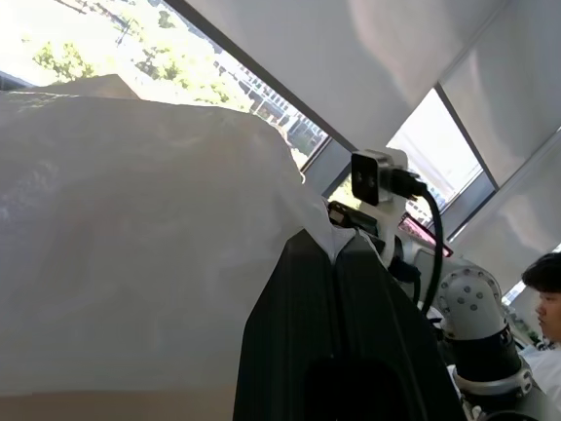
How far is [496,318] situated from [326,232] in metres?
0.31

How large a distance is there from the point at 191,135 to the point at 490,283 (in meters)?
0.31

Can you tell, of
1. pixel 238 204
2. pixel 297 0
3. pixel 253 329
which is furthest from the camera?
pixel 297 0

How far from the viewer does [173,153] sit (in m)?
0.12

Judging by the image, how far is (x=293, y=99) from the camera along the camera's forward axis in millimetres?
1124

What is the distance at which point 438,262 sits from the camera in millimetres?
318

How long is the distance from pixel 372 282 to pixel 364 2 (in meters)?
1.17

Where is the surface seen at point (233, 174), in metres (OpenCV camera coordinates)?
(-0.013, -0.010, 0.110)

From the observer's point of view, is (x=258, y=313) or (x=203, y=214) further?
(x=203, y=214)

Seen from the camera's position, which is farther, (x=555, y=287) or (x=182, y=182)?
(x=555, y=287)

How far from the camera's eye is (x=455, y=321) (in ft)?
1.10

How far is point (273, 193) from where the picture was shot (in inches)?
3.96

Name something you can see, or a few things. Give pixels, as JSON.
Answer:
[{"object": "film", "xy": [116, 240]}]

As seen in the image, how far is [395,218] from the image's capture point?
1.036 ft

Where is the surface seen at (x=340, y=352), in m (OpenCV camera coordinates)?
(0.009, 0.022, 0.060)

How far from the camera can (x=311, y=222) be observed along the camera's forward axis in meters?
0.09

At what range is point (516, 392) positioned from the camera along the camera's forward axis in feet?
1.07

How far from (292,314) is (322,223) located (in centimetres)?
3.0
